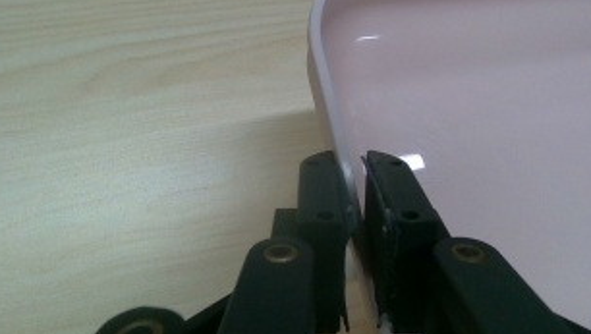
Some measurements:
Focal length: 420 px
The spot at x=261, y=165 and the spot at x=516, y=91 differ in depth, and the closer of them is the spot at x=516, y=91.
Comparing the spot at x=122, y=138 and the spot at x=404, y=271, the more distant object is the spot at x=122, y=138.
The vector from the spot at x=87, y=307 to the spot at x=404, y=271 has a length of 165 millimeters.
The vector from the spot at x=122, y=138 to the spot at x=35, y=277 has a length of 71 millimeters.
The z-distance from the camera to the spot at x=35, y=277 is 188 millimeters.
Along the camera's viewing axis, the spot at x=87, y=307 is 191 millimeters out.
